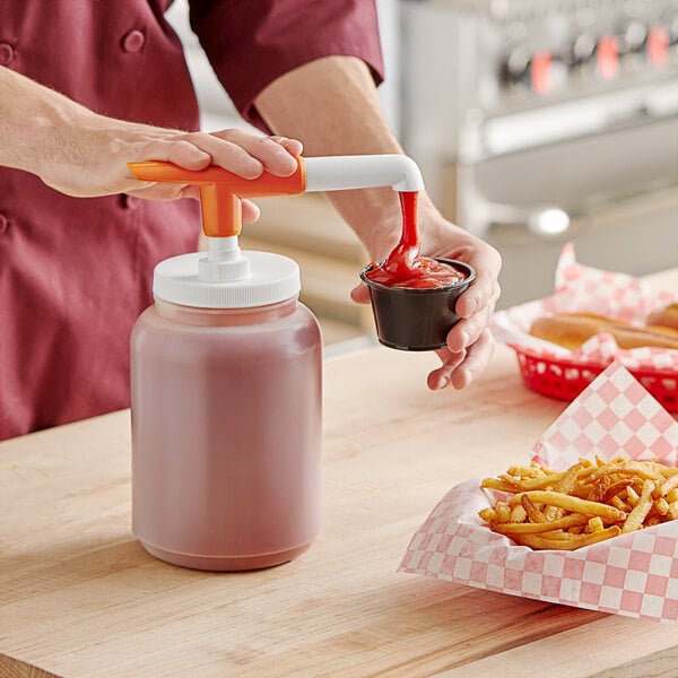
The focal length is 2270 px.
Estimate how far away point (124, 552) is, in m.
1.77
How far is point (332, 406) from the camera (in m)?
2.09
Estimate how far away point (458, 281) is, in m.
1.72
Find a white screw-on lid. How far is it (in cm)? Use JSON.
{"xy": [226, 277], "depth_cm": 167.8}
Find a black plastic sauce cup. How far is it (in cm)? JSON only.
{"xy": [416, 311], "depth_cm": 170.8}
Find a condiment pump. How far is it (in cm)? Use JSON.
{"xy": [235, 382], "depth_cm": 168.0}
